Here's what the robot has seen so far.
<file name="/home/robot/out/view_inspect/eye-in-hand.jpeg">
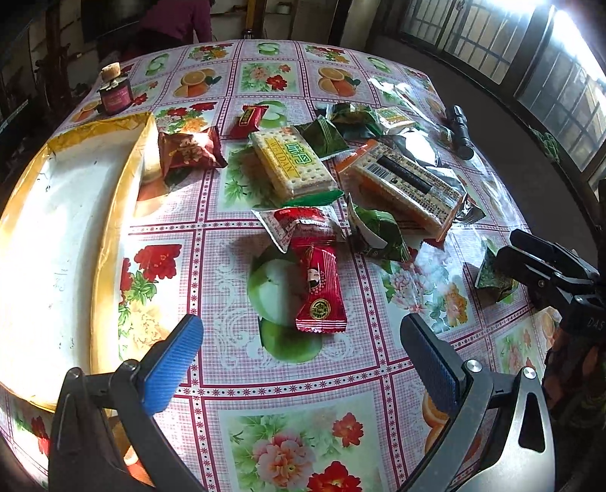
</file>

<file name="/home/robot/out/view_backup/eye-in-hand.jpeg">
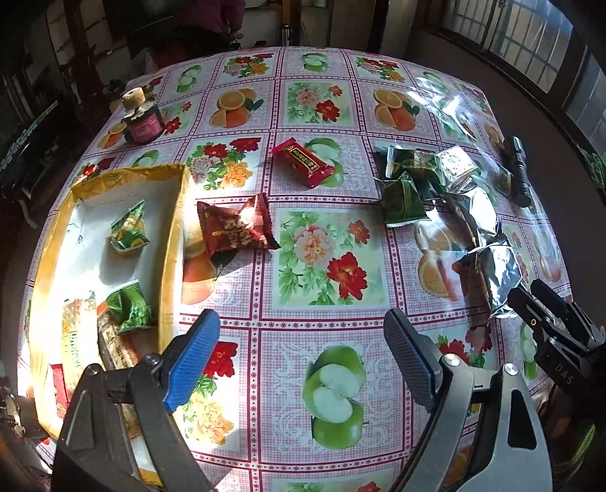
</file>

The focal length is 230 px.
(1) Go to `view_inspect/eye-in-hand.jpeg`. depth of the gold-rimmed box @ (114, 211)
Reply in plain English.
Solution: The camera is 12.3 cm from the gold-rimmed box @ (114, 211).
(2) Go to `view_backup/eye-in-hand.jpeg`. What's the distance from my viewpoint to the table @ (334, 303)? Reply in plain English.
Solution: About 18.1 cm.
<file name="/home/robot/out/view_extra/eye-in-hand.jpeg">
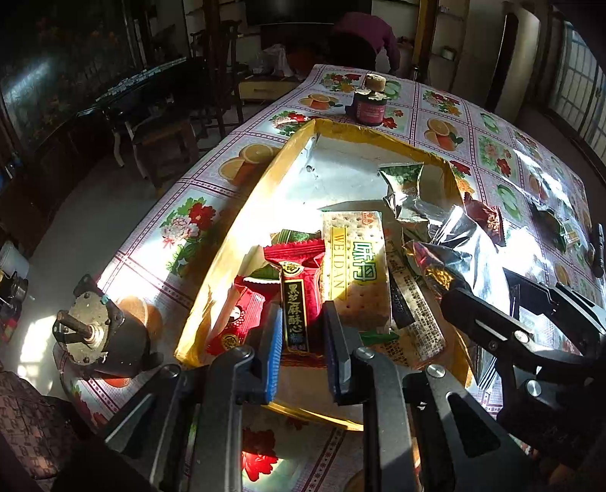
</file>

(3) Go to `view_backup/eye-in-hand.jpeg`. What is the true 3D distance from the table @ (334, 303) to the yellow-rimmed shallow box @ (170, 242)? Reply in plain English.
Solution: It's about 13.6 cm.
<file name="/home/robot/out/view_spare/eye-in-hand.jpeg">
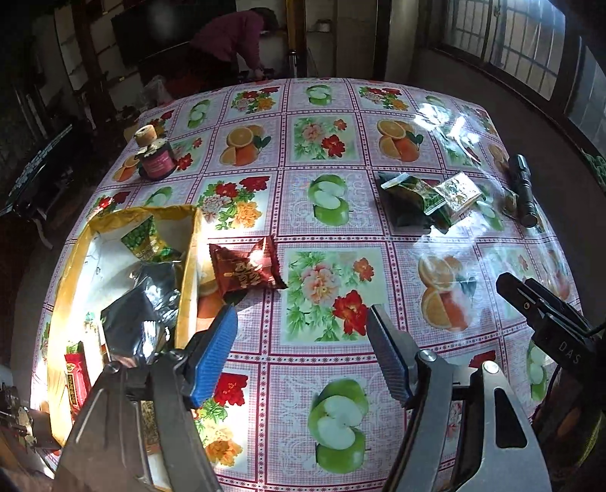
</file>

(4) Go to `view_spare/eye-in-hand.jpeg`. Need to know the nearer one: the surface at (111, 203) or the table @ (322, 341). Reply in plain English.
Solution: The table @ (322, 341) is in front.
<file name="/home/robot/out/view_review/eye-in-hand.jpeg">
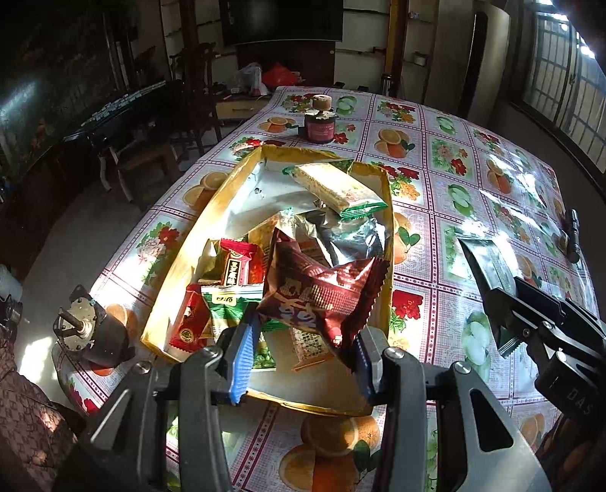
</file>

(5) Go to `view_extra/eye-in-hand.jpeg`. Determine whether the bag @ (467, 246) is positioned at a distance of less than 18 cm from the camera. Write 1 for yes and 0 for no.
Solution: 1
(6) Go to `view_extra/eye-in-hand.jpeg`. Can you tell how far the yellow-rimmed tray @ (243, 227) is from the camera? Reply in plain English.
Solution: Close to 16.9 cm.
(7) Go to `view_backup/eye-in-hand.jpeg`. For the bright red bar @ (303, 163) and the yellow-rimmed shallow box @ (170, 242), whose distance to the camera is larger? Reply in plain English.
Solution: That's the bright red bar.
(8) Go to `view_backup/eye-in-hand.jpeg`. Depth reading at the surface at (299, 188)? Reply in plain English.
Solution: Somewhere near 23.2 cm.
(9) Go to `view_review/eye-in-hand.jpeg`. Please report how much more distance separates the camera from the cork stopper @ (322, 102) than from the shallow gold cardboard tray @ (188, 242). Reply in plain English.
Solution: About 14.0 cm.
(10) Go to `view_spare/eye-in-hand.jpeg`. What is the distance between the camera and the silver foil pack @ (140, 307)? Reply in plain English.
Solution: Maybe 15.0 cm.
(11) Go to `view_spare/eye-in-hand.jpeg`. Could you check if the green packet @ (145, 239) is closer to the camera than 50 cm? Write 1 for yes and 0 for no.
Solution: 1
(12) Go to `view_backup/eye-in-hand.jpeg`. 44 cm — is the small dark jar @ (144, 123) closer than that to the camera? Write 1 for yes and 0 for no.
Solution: 1
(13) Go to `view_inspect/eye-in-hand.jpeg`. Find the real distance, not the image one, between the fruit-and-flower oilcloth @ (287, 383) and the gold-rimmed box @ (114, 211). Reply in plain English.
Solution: The distance is about 16.2 cm.
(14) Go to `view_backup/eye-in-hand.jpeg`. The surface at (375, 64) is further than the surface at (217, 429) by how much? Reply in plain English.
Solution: My estimate is 19.7 cm.
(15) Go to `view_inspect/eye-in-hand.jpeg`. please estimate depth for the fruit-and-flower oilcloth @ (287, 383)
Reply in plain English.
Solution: That's 12.2 cm.
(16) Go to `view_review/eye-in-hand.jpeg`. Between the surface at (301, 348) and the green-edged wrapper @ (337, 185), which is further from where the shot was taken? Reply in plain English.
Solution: The green-edged wrapper @ (337, 185) is farther.
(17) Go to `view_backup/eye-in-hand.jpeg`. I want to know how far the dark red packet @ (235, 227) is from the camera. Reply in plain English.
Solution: Around 17.7 cm.
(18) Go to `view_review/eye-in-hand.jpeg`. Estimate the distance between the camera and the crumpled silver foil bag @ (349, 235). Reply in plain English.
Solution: Depth: 19.2 cm.
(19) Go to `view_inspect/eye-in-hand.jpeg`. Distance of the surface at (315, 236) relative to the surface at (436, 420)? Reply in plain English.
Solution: That's roughly 17.0 cm.
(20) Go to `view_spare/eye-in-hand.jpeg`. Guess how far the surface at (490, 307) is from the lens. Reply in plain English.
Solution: I'd estimate 18.8 cm.
